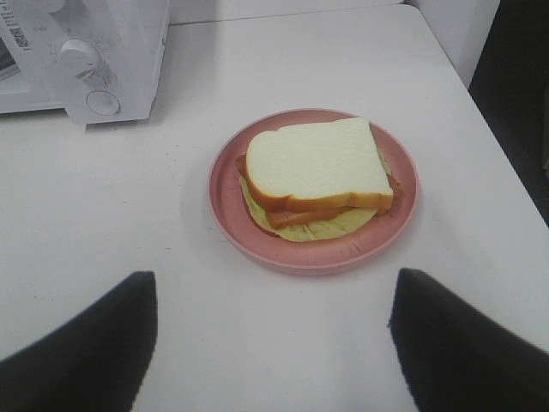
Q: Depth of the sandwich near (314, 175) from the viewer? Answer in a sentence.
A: The sandwich near (314, 175) has a depth from the camera of 39.9 centimeters.
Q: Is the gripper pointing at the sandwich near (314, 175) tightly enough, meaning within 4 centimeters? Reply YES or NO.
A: NO.
